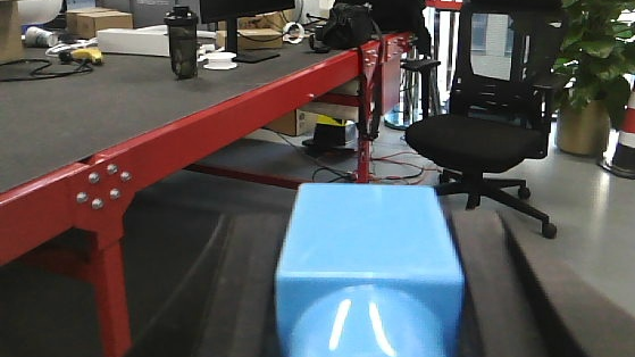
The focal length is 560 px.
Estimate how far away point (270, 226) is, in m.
0.100
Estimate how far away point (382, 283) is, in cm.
8.4
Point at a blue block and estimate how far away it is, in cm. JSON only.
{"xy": [369, 281], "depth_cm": 8.4}
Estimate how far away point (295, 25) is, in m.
2.277
